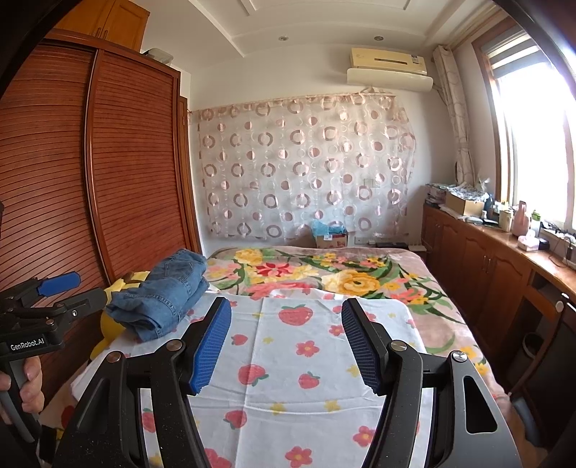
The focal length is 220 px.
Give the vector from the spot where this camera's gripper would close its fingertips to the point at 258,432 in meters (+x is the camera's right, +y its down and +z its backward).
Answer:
(-0.041, 0.252, -0.137)

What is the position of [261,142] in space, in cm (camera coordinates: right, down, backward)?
(-23.5, -112.0, -220.5)

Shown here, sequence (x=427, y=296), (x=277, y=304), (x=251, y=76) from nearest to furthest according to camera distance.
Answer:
(x=277, y=304)
(x=427, y=296)
(x=251, y=76)

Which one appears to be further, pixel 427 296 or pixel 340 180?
pixel 340 180

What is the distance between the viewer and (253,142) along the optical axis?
221.4 cm

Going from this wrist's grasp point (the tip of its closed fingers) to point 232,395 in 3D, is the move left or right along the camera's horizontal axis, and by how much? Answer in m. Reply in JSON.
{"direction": "left", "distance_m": 0.093}

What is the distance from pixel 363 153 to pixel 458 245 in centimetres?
129.3

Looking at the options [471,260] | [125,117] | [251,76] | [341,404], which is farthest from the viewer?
[251,76]

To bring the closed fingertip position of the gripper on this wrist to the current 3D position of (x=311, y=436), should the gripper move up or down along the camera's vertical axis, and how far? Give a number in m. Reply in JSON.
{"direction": "down", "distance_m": 0.249}

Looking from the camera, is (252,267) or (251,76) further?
(251,76)

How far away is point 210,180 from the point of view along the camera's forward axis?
2423 millimetres

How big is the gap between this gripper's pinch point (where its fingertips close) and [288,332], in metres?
0.405

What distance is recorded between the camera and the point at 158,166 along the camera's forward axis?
3.522 ft

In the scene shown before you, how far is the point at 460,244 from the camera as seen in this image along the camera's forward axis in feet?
4.753

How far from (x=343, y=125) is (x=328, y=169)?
0.516 meters

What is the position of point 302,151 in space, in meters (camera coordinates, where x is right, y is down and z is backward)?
(0.197, -0.996, -2.185)

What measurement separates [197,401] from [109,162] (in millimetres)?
981

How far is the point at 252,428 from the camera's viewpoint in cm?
27.4

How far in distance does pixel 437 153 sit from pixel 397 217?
0.900m

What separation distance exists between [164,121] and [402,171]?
220.7 centimetres

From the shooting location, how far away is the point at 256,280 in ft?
4.285

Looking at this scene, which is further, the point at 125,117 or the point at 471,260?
the point at 471,260

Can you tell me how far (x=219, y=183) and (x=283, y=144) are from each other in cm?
83.6

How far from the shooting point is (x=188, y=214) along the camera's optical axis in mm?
1426

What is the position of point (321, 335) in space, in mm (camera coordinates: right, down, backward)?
(86, 197, -482)

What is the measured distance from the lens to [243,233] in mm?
2574

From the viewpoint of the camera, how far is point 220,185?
7.961 ft
